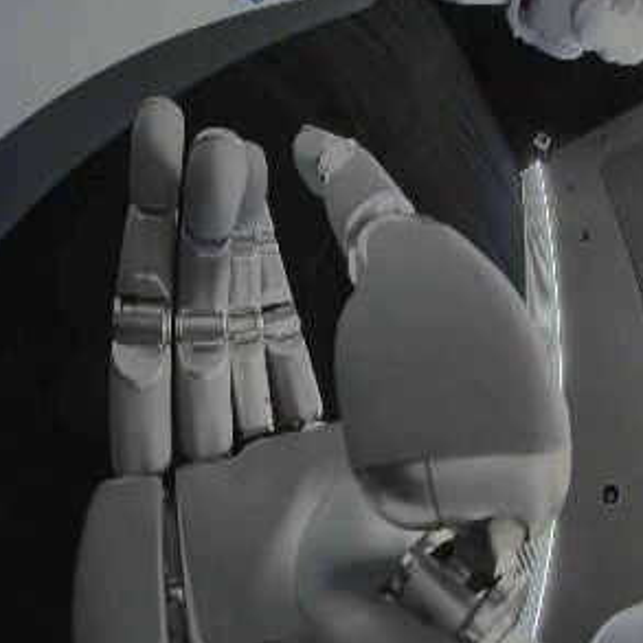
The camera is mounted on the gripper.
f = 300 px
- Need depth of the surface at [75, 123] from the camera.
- 6.6 in
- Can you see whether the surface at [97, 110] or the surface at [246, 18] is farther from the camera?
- the surface at [246, 18]
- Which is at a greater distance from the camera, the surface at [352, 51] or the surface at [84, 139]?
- the surface at [352, 51]
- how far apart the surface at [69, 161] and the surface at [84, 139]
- 0.8 in
